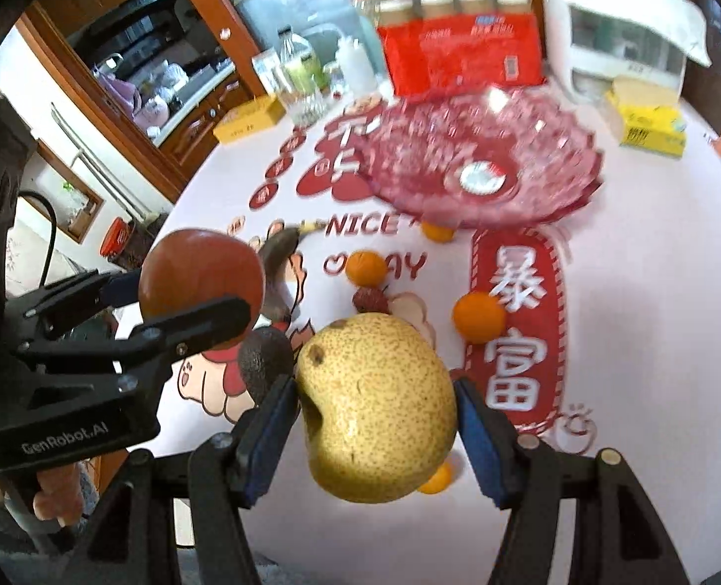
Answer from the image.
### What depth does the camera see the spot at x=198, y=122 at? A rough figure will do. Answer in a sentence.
I'd say 126 cm.

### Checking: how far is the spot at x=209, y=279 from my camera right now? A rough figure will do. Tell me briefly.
Estimated at 12 cm.

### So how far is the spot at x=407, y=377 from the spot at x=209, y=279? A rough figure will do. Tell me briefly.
Just about 9 cm.

